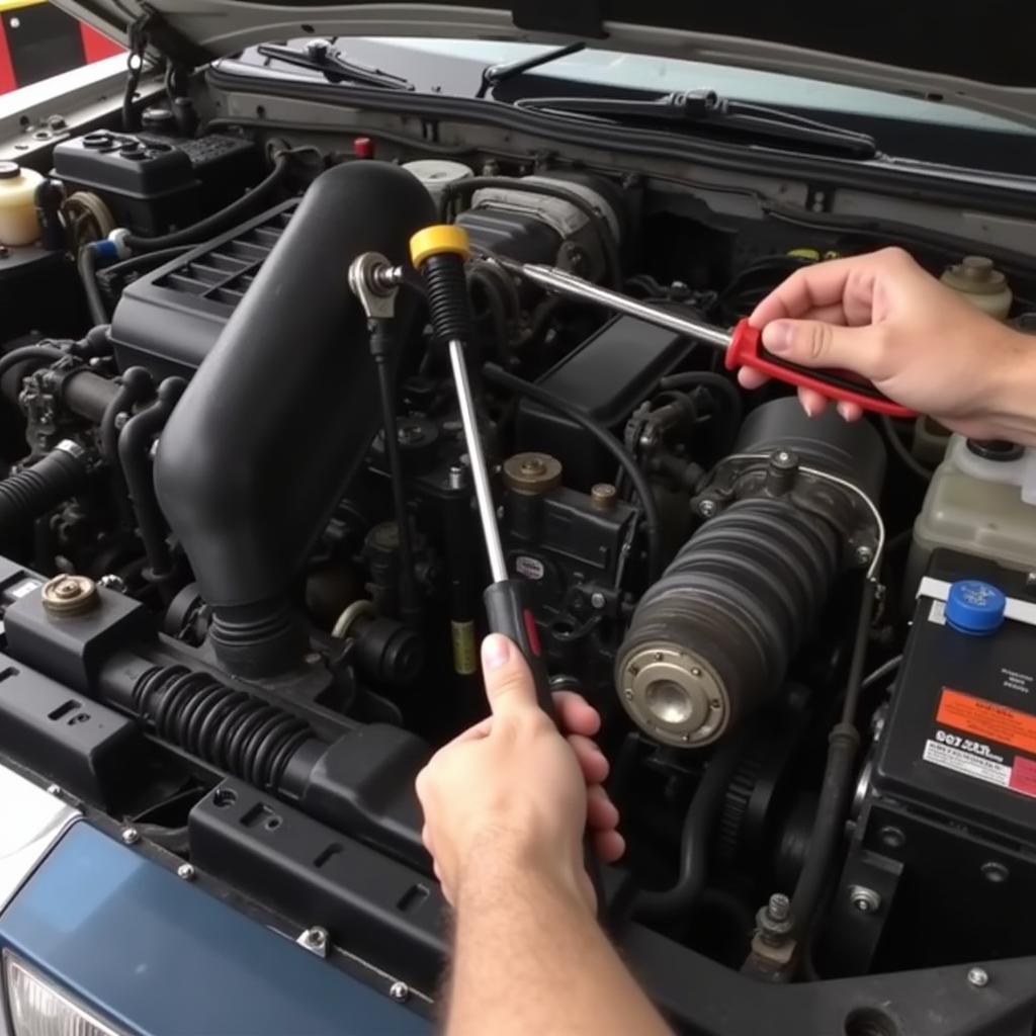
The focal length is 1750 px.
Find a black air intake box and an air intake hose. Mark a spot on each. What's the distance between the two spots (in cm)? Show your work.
Black air intake box: at (191, 296), depth ≈ 158.2 cm
Air intake hose: at (284, 415), depth ≈ 134.7 cm
Gap in the image plane ≈ 16.7 cm
Depth gap = 158.2 − 134.7 = 23.5 cm
Straight-line distance = √(gap in the image plane² + depth gap²) = √(16.7² + 23.5²) = 28.8 cm
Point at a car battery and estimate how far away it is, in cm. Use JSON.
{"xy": [159, 174], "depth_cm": 184.2}
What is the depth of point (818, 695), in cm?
142.4
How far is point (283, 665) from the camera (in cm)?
136.7
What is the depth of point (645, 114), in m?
1.812
